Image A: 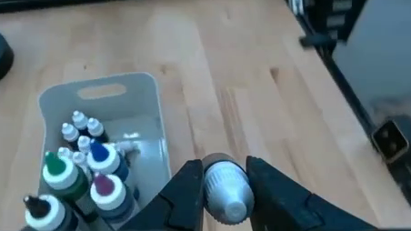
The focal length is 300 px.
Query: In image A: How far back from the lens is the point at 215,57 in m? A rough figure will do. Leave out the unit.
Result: 0.49
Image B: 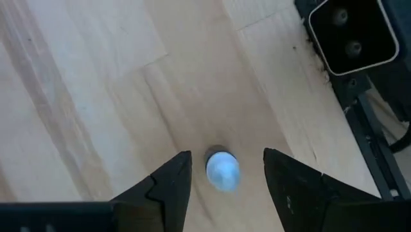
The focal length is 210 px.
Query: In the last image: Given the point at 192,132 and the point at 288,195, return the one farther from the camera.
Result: point at 192,132
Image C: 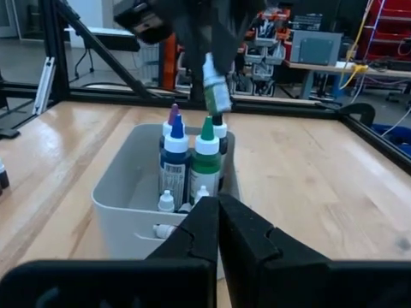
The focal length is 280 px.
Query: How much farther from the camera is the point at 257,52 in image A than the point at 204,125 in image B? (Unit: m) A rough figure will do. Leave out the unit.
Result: 0.36
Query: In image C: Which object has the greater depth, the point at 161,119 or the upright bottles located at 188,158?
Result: point at 161,119
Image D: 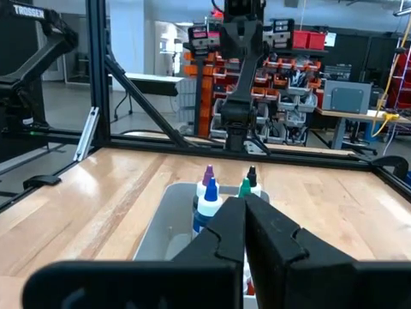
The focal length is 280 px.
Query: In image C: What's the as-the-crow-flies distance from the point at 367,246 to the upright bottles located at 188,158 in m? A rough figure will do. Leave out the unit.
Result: 0.23
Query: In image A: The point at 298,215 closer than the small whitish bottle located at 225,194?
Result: Yes.
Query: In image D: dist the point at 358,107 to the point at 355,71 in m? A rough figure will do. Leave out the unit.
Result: 1.83
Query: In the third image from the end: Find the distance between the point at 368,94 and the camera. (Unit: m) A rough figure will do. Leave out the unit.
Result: 0.14
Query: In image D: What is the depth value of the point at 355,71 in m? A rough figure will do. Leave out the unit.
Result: 3.59
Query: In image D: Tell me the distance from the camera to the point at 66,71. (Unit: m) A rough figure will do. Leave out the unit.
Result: 5.01
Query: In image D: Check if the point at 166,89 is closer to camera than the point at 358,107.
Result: No.
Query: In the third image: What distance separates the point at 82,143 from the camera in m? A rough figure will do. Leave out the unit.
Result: 0.49
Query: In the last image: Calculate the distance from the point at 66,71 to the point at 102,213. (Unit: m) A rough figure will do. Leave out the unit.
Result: 5.34
